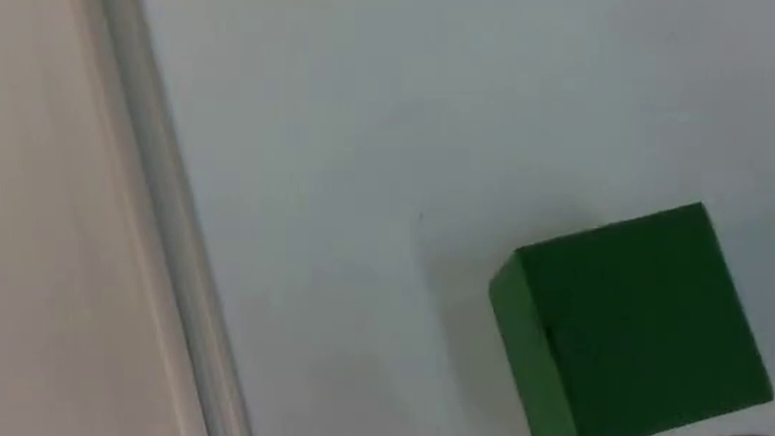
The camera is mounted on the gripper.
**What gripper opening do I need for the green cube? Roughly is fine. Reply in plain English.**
I'd say 6 cm.

